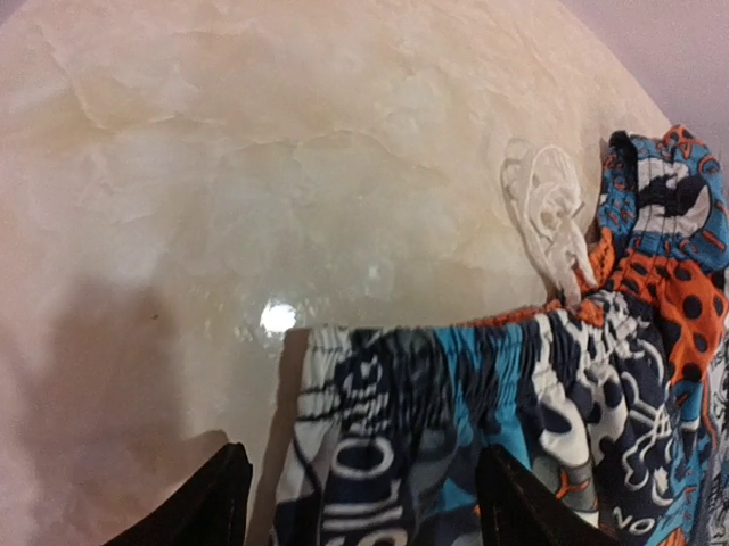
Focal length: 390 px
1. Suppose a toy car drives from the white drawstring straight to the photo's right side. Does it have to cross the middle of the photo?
No
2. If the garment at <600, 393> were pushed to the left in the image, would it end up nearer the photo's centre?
Yes
